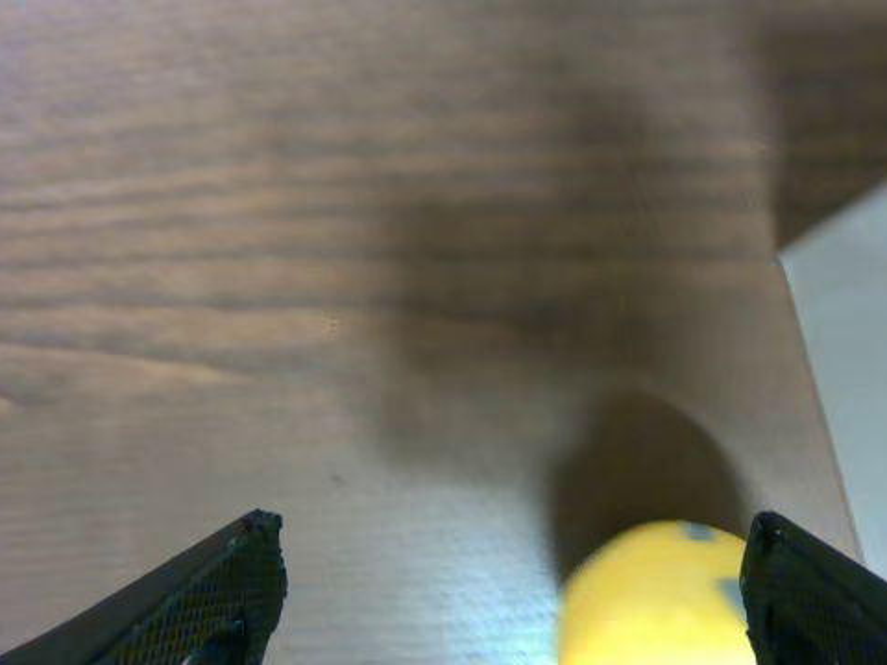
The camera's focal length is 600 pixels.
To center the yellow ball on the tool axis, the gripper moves 3 centimetres to the right and 5 centimetres down.
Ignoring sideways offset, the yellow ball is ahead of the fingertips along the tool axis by 3 centimetres.
